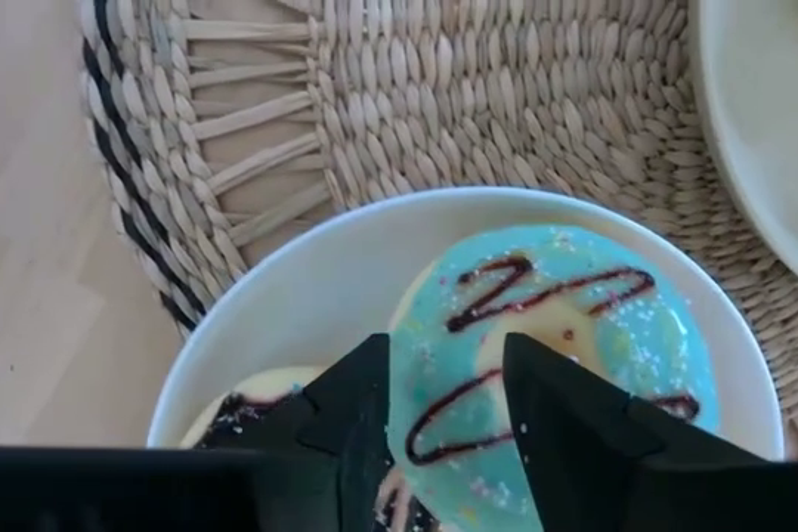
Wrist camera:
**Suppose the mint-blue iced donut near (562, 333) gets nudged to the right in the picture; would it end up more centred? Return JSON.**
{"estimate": "no"}

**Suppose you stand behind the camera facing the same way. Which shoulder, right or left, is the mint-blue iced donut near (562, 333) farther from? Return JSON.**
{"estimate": "left"}

